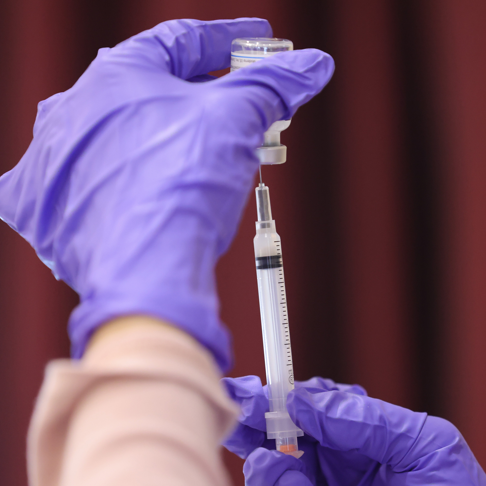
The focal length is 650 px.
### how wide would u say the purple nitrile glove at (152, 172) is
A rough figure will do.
88 mm

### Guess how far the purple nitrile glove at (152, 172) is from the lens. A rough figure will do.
233 mm

